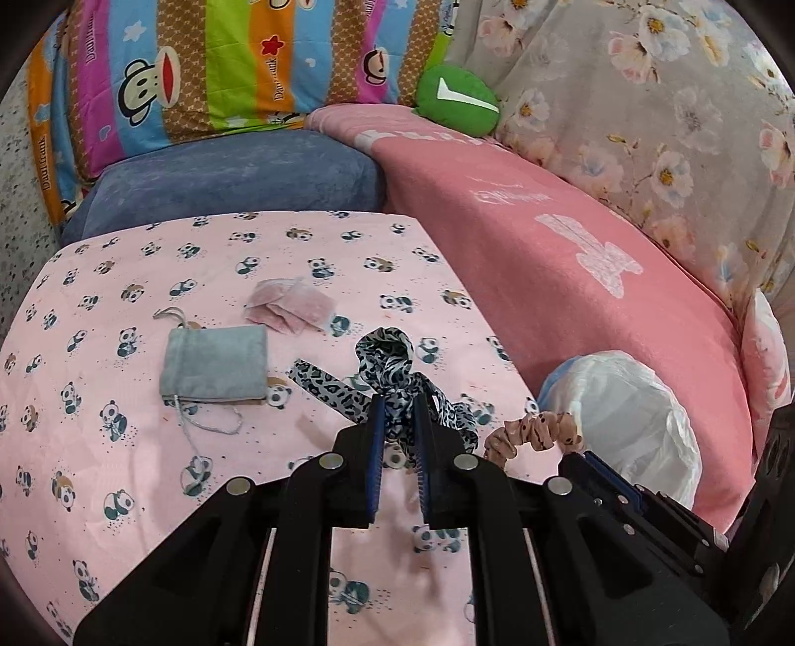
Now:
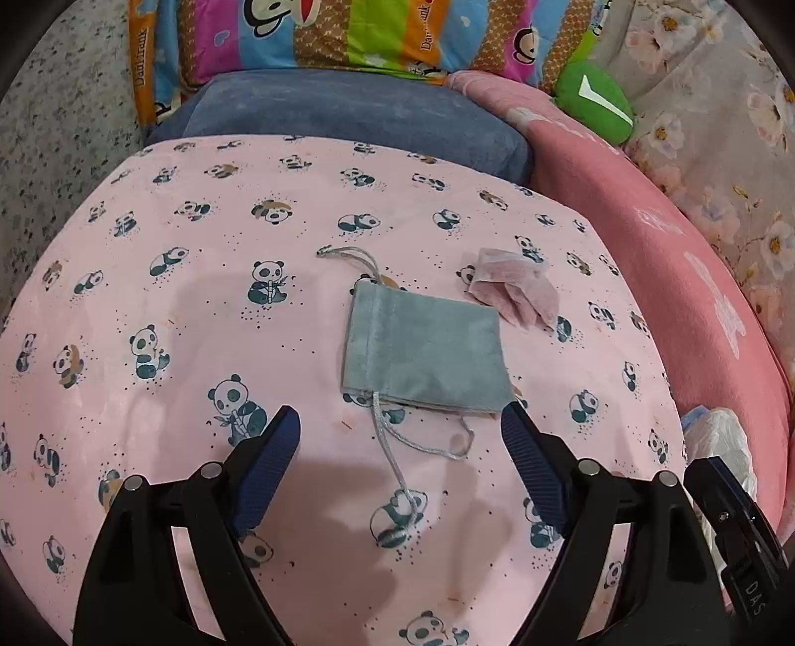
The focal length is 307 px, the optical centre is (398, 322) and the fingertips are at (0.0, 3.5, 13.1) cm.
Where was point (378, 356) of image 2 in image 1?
[178, 373]
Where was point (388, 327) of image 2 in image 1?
[186, 355]
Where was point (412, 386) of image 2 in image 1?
[195, 389]
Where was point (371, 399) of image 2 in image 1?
[174, 401]
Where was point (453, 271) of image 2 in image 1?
[242, 305]
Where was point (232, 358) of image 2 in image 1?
[110, 391]
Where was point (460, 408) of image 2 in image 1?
[226, 399]
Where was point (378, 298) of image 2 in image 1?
[181, 338]
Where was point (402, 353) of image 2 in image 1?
[194, 369]
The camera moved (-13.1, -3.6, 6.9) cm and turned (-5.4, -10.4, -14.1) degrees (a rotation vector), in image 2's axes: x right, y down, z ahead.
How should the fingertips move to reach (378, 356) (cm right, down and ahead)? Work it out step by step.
In image 1: (178, 373)
Lens distortion: too large to triangulate
Depth by eye ≈ 15.8 cm
Right of the camera = (x - centre x) × depth / focal length = (378 - 398) × 15.8 / 307 = -1.0 cm
Down from the camera = (y - centre y) × depth / focal length = (356 - 322) × 15.8 / 307 = 1.7 cm
From the fingertips = (right, down, depth) - fingertips = (-1.0, 1.7, 15.8) - (0.0, 3.5, 13.1) = (-1.0, -1.8, 2.7) cm
Between the fingers? no
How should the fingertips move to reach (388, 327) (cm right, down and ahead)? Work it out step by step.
In image 1: (186, 355)
Lens distortion: too large to triangulate
Depth by eye ≈ 16.8 cm
Right of the camera = (x - centre x) × depth / focal length = (388 - 398) × 16.8 / 307 = -0.5 cm
Down from the camera = (y - centre y) × depth / focal length = (327 - 322) × 16.8 / 307 = 0.3 cm
From the fingertips = (right, down, depth) - fingertips = (-0.5, 0.3, 16.8) - (0.0, 3.5, 13.1) = (-0.5, -3.2, 3.7) cm
Between the fingers? no
